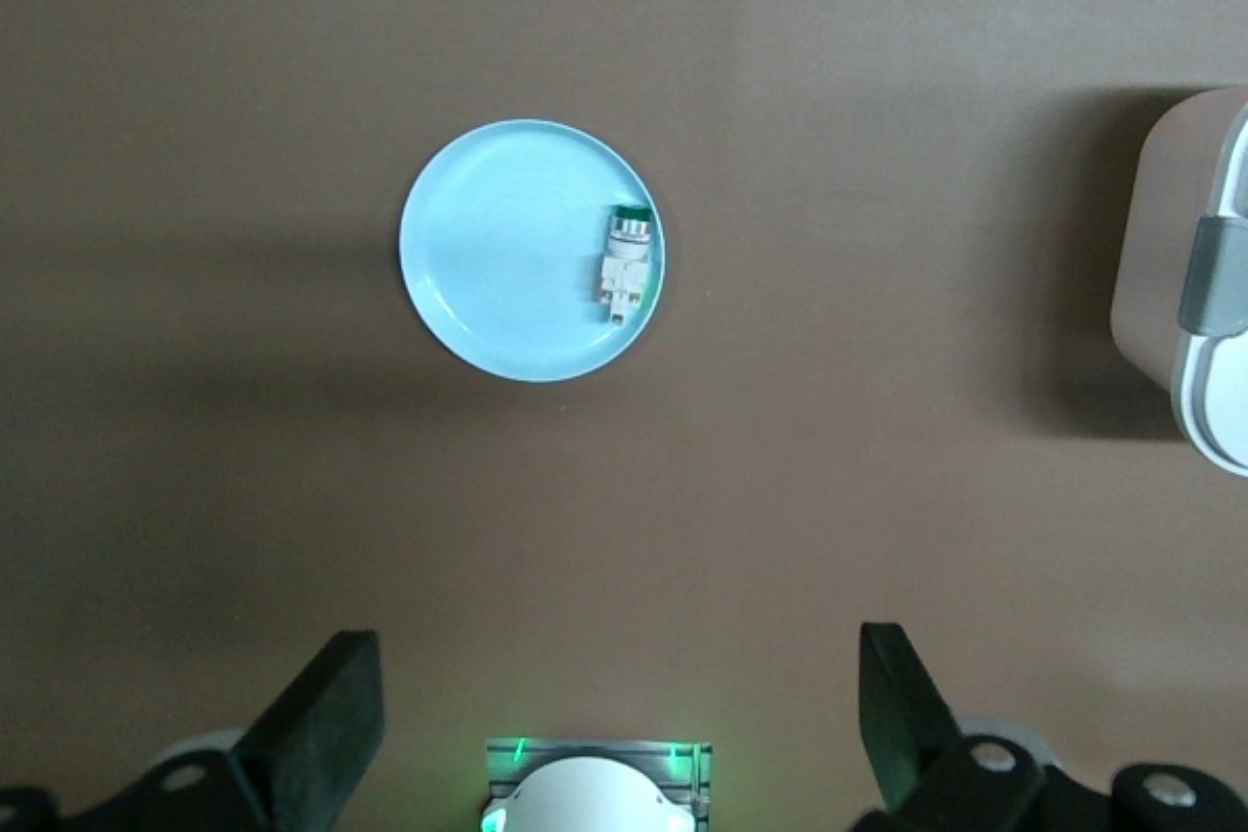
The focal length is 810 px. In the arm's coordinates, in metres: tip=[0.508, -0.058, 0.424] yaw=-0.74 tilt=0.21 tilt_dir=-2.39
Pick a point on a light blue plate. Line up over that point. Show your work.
Light blue plate: at (504, 226)
Spot straight below the gripper: (671, 245)
Gap right in the image ≈ -0.116 m
Gap up in the image ≈ 0.016 m
Image right, in the arm's axes = (cos(yaw), sin(yaw)) = (cos(-0.74), sin(-0.74)) = (0.738, -0.674)
Image up, in the arm's axes = (-sin(yaw), cos(yaw)) = (0.674, 0.738)
Move = gap right × image right + gap up × image up = -0.116 × (0.738, -0.674) + 0.016 × (0.674, 0.738) = (-0.075, 0.090) m
New position = tip + move = (0.508, -0.058) + (-0.075, 0.090) = (0.433, 0.032) m
Length of the move = √((-0.075)² + 0.090²) = 0.117 m
Lined up before the move (within 0.02 m)? 0.117 ≥ 0.02, so no
